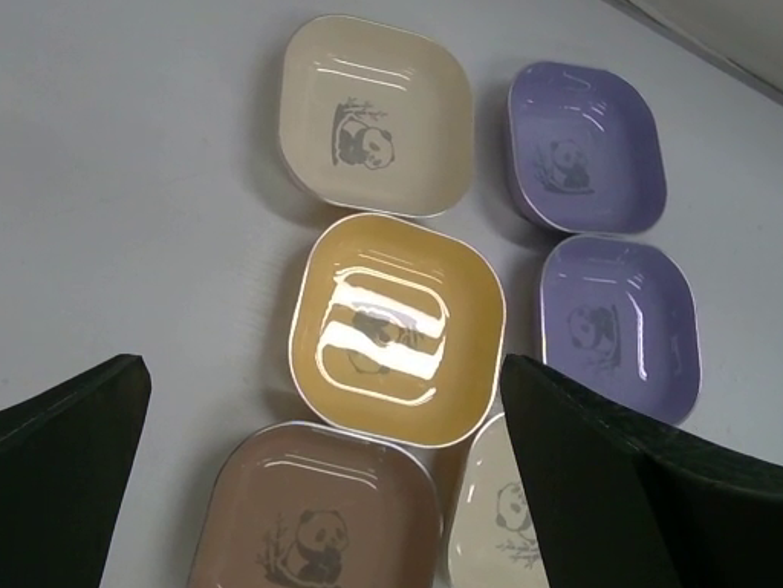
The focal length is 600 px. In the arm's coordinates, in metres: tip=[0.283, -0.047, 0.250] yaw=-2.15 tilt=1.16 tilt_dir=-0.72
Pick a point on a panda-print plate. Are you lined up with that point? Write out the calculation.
Panda-print plate: at (318, 553)
Spot straight below the gripper: (218, 420)
Gap right in the picture ≈ 0.065 m
Gap up in the picture ≈ -0.081 m
Picture right, in the arm's axes = (cos(yaw), sin(yaw)) = (cos(-2.15), sin(-2.15)) = (-0.547, -0.837)
Picture up, in the arm's axes = (-sin(yaw), cos(yaw)) = (0.837, -0.547)
Move = gap right * picture right + gap up * picture up = 0.065 * (-0.547, -0.837) + (-0.081) * (0.837, -0.547) = (-0.103, -0.010) m
New position = tip + move = (0.283, -0.047) + (-0.103, -0.010) = (0.180, -0.057) m
Length of the move = sqrt((-0.103)^2 + (-0.010)^2) = 0.103 m
Lined up (within 0.02 m)? 0.103 >= 0.02, so no
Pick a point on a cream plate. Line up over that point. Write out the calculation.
Cream plate: at (376, 101)
Spot straight below the gripper: (218, 420)
Gap right in the picture ≈ 0.104 m
Gap up in the picture ≈ 0.234 m
Picture right, in the arm's axes = (cos(yaw), sin(yaw)) = (cos(-2.15), sin(-2.15)) = (-0.547, -0.837)
Picture up, in the arm's axes = (-sin(yaw), cos(yaw)) = (0.837, -0.547)
Move = gap right * picture right + gap up * picture up = 0.104 * (-0.547, -0.837) + 0.234 * (0.837, -0.547) = (0.139, -0.215) m
New position = tip + move = (0.283, -0.047) + (0.139, -0.215) = (0.422, -0.262) m
Length of the move = sqrt(0.139^2 + (-0.215)^2) = 0.256 m
Lined up before the move (within 0.02 m)? 0.256 >= 0.02, so no
